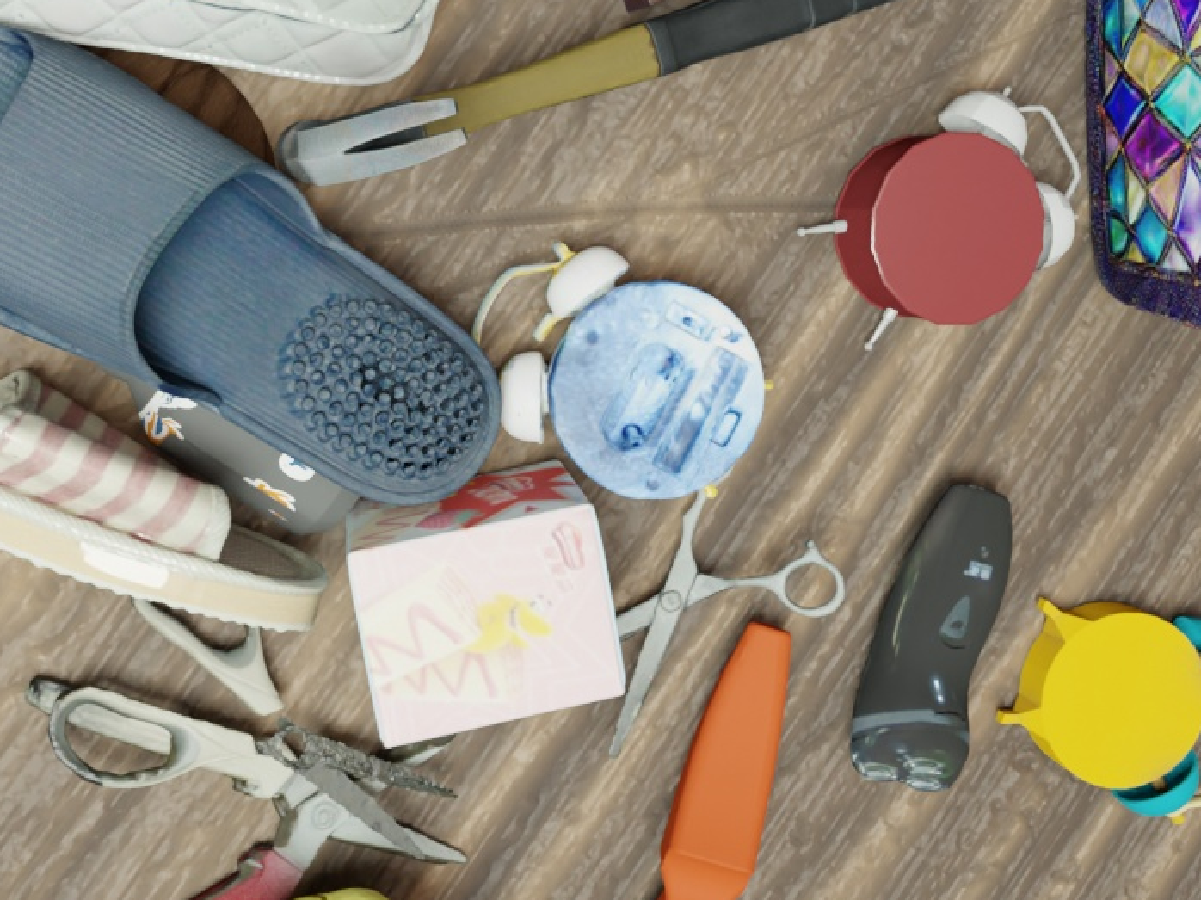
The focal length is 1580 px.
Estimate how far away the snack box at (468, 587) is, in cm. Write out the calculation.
Edge pixels: (358, 627), (609, 576)
True span parallel to the image plane ≈ 10.2 cm
Span in pixels = √((609 − 358)² + (627 − 576)²) = 256 px
Distance = focal length × true span ÷ span in pixels = 1580 × 10.2 ÷ 256 = 63.0 cm
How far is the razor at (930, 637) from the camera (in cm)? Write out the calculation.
Edge pixels: (969, 483), (900, 783)
True span parallel to the image plane ≈ 13.8 cm
Span in pixels = √((969 − 900)² + (783 − 483)²) = 308 px
Distance = focal length × true span ÷ span in pixels = 1580 × 13.8 ÷ 308 = 70.8 cm
